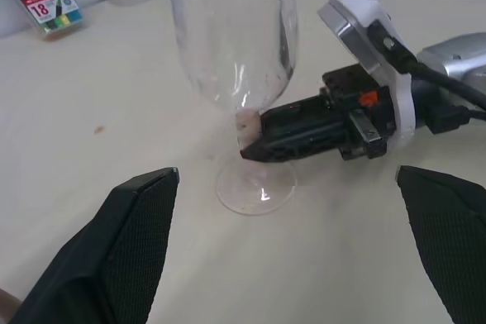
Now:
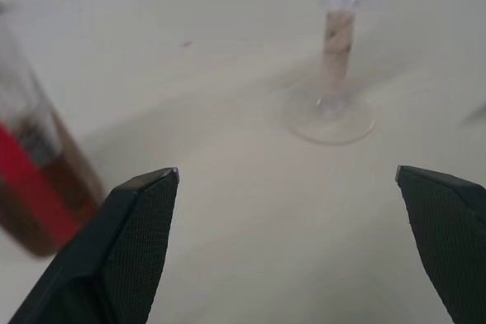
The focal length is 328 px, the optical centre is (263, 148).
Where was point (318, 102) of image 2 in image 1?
[240, 170]
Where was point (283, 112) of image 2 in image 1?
[211, 189]
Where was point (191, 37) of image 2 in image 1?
[99, 119]
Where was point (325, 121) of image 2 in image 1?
[250, 189]
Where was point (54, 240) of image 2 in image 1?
out of view
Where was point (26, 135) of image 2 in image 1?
out of view
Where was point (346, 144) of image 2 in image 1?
[273, 209]
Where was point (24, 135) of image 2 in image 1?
out of view
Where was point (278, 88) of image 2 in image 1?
[200, 163]
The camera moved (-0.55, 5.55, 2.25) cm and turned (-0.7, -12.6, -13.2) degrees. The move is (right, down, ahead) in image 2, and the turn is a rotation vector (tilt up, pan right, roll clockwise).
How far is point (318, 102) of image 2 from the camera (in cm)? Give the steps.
Match in image 1: (240, 170)
Lens distortion: small
Corrected for the turn = (240, 170) rotated by (0.7, 12.6, 13.2) degrees = (308, 169)
Disparity in y = 169 - 102 = 67 px
Pixels from centre = 169 - 148 = 21 px
Depth = (focal length * move down - pixels from centre * move ahead) / disparity = (328 * 5.55 - 21 * 2.25) / 67 = (1820.4 - 47.25) / 67 = 1773.15 / 67 = 26.5 cm
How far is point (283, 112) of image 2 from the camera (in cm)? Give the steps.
Match in image 1: (211, 189)
Lens distortion: small
Corrected for the turn = (211, 189) rotated by (0.7, 12.6, 13.2) degrees = (276, 180)
Disparity in y = 180 - 112 = 68 px
Pixels from centre = 180 - 148 = 32 px
Depth = (focal length * move down - pixels from centre * move ahead) / disparity = (328 * 5.55 - 32 * 2.25) / 68 = (1820.4 - 72) / 68 = 1748.4 / 68 = 25.7 cm
